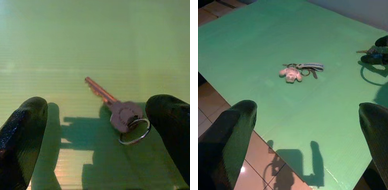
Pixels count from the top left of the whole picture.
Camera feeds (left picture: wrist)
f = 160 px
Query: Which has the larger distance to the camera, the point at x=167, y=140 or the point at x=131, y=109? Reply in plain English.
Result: The point at x=131, y=109, by depth.
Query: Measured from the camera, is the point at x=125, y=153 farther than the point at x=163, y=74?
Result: no
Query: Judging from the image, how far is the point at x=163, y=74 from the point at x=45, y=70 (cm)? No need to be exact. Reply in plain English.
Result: 10 cm or so.
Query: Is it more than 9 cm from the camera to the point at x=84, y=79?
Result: yes
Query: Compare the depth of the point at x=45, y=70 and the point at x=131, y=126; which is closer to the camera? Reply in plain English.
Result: It's the point at x=131, y=126.
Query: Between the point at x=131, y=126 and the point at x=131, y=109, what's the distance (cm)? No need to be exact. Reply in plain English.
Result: It comes to 1 cm.
